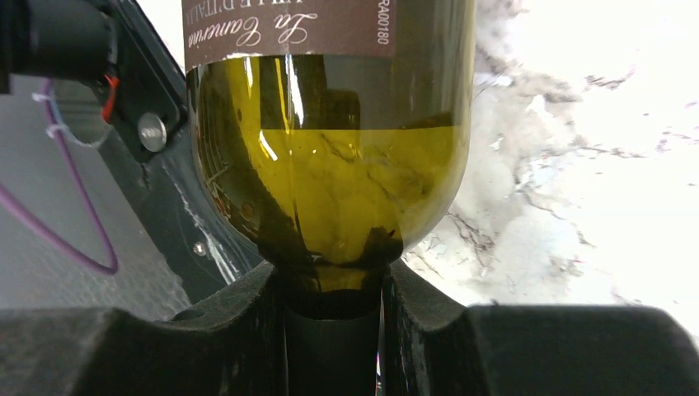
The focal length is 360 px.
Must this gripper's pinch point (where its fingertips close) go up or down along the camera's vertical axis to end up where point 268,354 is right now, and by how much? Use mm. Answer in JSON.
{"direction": "down", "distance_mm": 20}

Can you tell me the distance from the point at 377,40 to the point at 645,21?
0.159 meters

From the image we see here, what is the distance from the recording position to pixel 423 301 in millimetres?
82

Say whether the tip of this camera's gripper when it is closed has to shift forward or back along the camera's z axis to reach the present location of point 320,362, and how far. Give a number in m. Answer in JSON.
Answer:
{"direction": "back", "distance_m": 0.047}

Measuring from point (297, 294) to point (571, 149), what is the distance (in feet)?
0.511

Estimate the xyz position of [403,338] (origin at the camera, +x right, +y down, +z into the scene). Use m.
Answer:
(0.010, 0.027, 0.069)

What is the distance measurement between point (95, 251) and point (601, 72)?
438mm

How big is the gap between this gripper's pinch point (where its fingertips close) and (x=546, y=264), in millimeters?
120

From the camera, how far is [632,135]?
0.166 m

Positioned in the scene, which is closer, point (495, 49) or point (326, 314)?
point (326, 314)

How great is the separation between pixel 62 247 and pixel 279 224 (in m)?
0.431

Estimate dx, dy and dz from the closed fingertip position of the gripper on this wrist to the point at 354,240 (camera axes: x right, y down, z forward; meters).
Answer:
(0.006, -0.010, -0.066)

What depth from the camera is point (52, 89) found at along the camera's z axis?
33.5cm

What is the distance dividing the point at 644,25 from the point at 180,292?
361 millimetres

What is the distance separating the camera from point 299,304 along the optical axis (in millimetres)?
101

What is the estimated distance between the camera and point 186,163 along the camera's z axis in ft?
0.929

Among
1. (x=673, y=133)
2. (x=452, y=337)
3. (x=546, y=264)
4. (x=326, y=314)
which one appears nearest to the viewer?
(x=452, y=337)

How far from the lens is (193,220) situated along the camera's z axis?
0.291 meters

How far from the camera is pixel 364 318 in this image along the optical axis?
0.334 feet

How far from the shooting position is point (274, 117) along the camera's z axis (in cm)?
7.2

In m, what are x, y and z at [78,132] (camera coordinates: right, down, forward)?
(-0.256, -0.064, 0.332)

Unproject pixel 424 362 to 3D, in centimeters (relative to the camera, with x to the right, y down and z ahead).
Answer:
(1.1, 2.4, 5.3)

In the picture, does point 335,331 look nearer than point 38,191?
Yes

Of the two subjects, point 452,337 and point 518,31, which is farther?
point 518,31

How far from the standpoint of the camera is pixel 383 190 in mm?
79

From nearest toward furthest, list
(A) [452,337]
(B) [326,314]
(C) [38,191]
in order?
(A) [452,337]
(B) [326,314]
(C) [38,191]

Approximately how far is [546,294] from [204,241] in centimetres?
24.8
